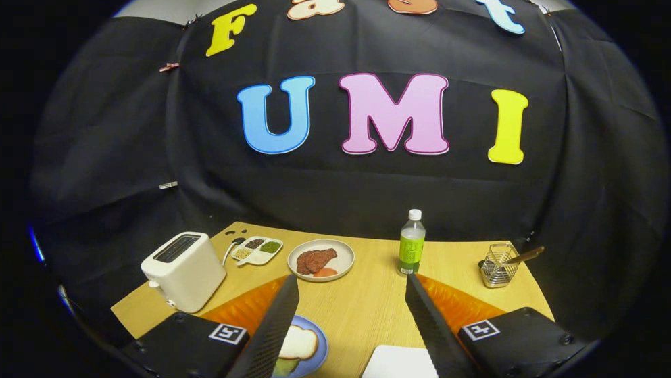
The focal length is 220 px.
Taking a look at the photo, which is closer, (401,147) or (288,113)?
(401,147)

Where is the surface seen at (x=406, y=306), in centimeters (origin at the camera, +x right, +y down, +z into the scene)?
(15.6, 30.7, 41.8)

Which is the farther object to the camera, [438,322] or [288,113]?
[288,113]

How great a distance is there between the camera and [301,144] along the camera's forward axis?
0.763 meters

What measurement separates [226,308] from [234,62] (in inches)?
39.55

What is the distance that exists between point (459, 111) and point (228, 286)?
0.915 meters

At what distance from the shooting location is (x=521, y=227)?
0.646 meters

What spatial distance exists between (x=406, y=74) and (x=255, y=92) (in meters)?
0.553

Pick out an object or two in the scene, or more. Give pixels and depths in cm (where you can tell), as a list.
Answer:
- toaster (184, 271): 37.9 cm
- wire basket (498, 266)
- white tray (399, 370)
- bread slice (297, 344): 31.0 cm
- wooden table (355, 320): 39.6 cm
- green bottle (411, 248): 48.1 cm

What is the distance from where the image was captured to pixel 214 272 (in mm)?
492

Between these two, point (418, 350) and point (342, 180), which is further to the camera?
point (342, 180)

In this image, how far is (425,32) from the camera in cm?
51.2

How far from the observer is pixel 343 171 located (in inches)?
29.78

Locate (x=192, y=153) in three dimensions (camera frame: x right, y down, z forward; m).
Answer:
(-0.713, -0.200, 0.920)

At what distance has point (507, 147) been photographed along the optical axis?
57.8 cm

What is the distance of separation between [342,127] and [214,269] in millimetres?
627

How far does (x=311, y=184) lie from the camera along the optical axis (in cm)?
80.6

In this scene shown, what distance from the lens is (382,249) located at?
2.244 ft
